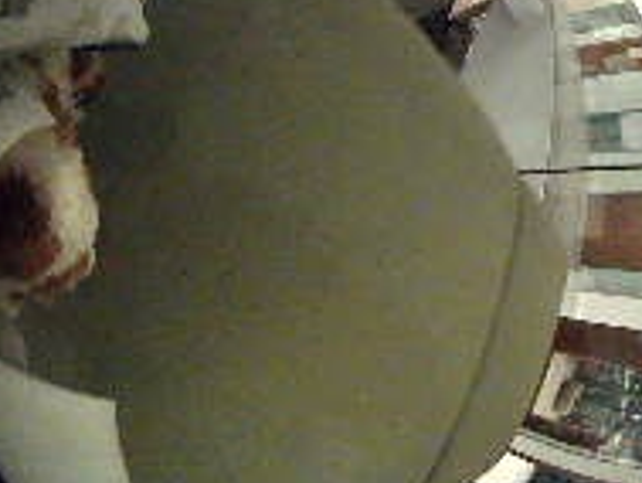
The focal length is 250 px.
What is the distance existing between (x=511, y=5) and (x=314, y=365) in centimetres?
543.4

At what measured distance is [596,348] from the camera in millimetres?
943

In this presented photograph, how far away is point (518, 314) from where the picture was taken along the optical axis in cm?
39.2

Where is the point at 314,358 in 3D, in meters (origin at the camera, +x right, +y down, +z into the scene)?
(-0.008, 0.094, 0.199)

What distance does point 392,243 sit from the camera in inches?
8.81

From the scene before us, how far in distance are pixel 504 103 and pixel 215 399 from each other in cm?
338.6

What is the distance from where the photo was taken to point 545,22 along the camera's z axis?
1964 mm

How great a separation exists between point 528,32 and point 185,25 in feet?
15.720

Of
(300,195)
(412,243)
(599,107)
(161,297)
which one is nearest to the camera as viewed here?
(161,297)

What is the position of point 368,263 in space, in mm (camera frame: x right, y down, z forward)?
(40, 19, 214)

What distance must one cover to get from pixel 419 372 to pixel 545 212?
0.486 m

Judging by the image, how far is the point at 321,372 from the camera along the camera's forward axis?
0.203m

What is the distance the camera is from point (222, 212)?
0.521 feet

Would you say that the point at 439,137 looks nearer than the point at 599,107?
Yes

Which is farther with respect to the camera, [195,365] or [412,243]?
[412,243]

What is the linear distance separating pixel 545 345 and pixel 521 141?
2.241 m

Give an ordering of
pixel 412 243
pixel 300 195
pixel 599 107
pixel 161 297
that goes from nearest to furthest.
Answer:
pixel 161 297 < pixel 300 195 < pixel 412 243 < pixel 599 107

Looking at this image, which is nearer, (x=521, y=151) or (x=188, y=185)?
(x=188, y=185)

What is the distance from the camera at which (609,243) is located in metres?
1.588

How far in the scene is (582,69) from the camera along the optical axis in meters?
1.926

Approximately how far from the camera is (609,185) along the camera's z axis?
1679 millimetres

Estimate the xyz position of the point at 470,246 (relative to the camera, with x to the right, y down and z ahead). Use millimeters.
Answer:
(187, 10, 286)
